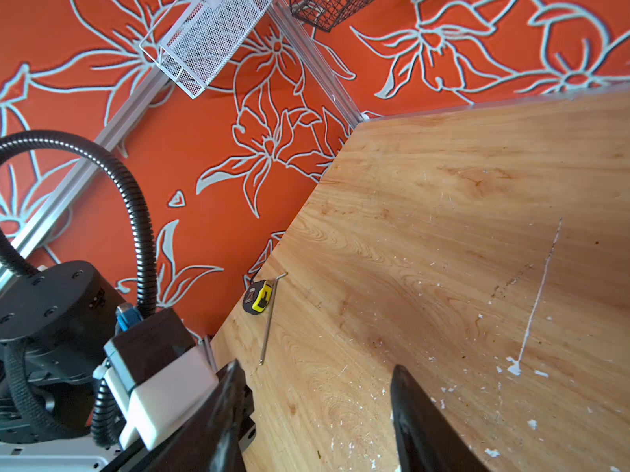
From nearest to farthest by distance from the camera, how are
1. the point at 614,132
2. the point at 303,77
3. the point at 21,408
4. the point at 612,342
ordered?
the point at 21,408 < the point at 612,342 < the point at 614,132 < the point at 303,77

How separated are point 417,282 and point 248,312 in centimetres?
38.9

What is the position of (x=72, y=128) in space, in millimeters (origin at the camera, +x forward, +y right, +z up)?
(508, -466, 194)

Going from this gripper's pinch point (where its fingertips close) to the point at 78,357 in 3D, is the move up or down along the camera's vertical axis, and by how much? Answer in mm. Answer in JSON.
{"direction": "down", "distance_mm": 27}

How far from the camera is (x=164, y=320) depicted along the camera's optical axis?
0.439 feet

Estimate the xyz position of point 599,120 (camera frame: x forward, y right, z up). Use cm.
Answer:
(33.3, 36.6, 14.0)

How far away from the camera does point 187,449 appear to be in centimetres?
6.2

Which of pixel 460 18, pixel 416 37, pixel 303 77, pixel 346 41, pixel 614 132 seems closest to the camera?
pixel 614 132

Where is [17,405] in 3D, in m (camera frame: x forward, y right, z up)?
(0.185, -0.203, -0.108)

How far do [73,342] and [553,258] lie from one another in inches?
17.34

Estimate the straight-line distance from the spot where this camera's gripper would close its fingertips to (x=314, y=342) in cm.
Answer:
39.1

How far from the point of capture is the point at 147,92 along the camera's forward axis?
1.738 ft

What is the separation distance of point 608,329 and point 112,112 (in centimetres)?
80.0

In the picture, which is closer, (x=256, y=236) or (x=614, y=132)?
(x=614, y=132)

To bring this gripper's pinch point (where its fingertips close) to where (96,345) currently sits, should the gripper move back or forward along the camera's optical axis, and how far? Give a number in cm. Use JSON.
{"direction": "forward", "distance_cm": 8.5}

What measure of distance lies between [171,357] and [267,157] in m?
0.642

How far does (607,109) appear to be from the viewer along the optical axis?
334 mm

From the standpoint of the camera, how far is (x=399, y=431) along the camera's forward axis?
86 millimetres

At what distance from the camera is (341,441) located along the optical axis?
35.1cm

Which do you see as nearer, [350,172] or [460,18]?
[460,18]

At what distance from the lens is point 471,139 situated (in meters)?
0.458

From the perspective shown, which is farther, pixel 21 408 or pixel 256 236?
pixel 256 236

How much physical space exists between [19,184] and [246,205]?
1.391 feet

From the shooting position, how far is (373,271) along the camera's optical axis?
1.500 ft

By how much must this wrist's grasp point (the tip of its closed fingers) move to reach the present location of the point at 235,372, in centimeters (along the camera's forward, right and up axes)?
(-0.7, -2.6, 0.6)

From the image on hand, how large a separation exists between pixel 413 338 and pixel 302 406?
20.1 centimetres

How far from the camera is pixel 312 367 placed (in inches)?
17.35
